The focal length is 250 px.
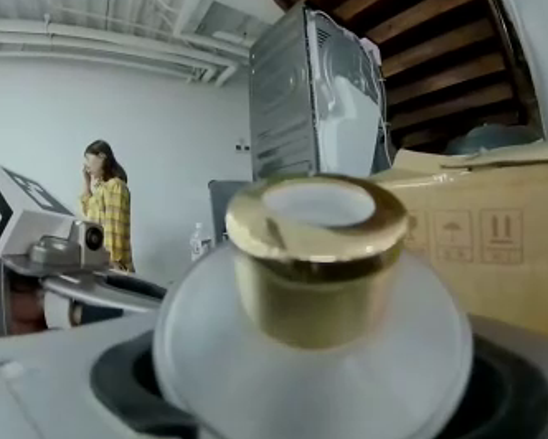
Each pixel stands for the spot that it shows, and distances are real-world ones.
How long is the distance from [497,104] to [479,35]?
2.349 ft

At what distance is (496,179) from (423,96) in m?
2.110

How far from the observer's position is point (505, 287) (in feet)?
0.760

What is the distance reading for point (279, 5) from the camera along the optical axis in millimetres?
1472

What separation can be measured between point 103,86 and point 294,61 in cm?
222.2

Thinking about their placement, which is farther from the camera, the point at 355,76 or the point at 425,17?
the point at 425,17

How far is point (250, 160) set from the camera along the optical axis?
290.2 cm

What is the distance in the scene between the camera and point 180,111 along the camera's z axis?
248.9cm

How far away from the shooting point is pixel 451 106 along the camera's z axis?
1.710 metres

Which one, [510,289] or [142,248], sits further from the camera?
[142,248]

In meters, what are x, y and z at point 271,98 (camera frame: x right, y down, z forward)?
(-0.024, -0.570, 1.094)

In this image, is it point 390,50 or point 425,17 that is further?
point 390,50

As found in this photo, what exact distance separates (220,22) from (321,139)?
2.068m

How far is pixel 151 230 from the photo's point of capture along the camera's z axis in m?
2.326

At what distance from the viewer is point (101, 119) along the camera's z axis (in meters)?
2.091

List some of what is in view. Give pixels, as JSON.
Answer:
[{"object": "bottle", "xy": [309, 324]}]

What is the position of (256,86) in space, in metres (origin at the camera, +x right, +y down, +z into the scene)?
(-0.107, -0.687, 1.191)

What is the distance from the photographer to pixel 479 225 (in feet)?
0.801
